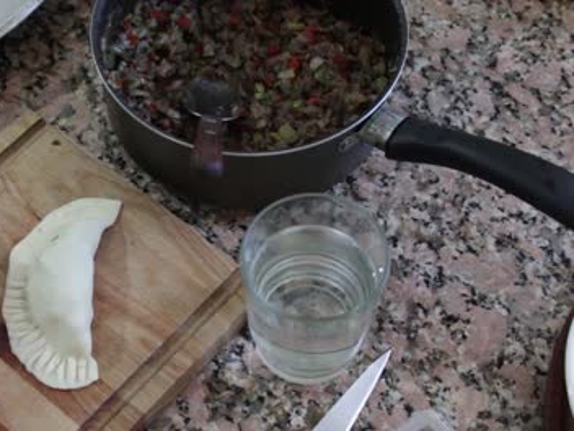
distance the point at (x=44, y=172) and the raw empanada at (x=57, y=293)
approx. 3.8 inches
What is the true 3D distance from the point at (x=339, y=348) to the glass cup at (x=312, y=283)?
approx. 2.3 inches
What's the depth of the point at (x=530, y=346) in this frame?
approx. 35.5 inches
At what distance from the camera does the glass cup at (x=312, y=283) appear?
approx. 36.0 inches
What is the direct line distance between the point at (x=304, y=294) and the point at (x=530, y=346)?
approx. 5.3 inches
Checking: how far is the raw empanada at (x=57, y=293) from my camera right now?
approx. 34.7 inches
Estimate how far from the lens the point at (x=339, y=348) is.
approx. 34.1 inches
